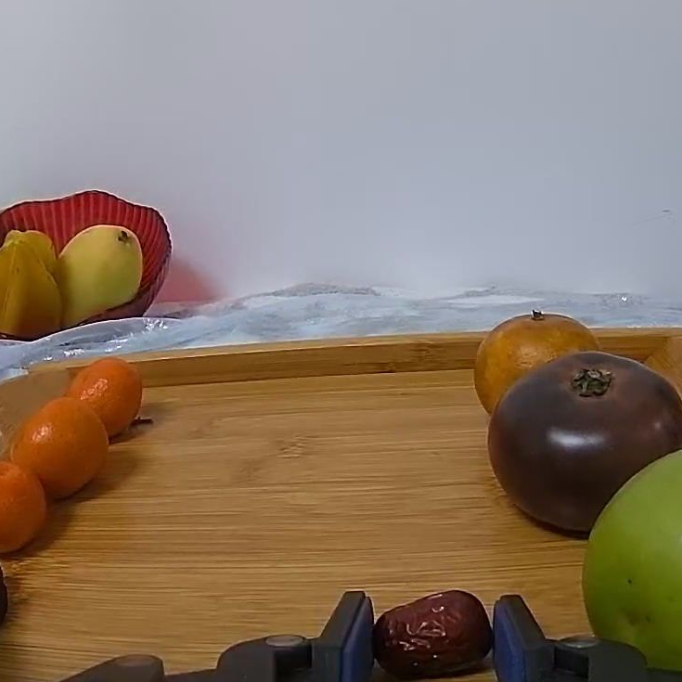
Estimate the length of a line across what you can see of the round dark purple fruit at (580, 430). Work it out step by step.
Actual size ≈ 6.1 cm
Edge pixels: (509, 495), (649, 368)
Size in pixels = √((649 - 509)² + (495 - 368)²) = 189 px
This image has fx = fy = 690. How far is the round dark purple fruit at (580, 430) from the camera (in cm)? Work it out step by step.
Distance from the camera = focal length × actual size / size in pixels = 690 × 6.1 / 189 = 22.3 cm
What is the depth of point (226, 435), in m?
0.295
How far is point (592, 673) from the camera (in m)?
0.089
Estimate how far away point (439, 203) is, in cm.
64.1
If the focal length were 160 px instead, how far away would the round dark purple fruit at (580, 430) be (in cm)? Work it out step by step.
Distance from the camera = focal length × actual size / size in pixels = 160 × 6.1 / 189 = 5.2 cm
